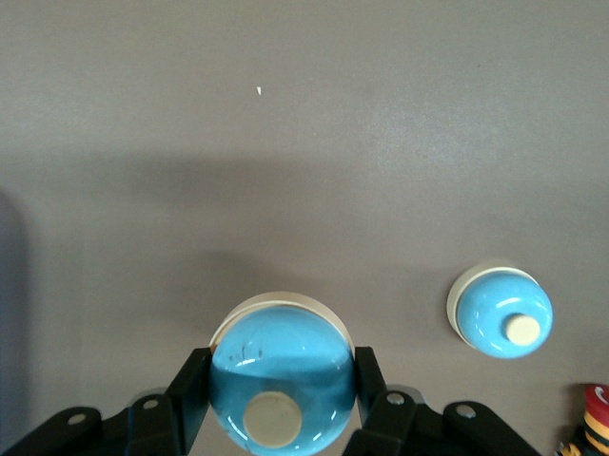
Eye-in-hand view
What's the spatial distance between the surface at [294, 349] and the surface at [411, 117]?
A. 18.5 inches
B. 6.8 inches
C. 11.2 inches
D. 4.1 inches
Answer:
B
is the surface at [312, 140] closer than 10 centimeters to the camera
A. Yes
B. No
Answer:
B
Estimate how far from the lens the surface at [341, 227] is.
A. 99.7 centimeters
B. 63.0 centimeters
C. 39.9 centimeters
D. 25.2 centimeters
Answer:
D
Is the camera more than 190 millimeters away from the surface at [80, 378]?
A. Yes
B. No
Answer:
A
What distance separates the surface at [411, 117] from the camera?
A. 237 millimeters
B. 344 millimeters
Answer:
A
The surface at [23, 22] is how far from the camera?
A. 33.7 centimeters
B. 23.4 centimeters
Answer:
B
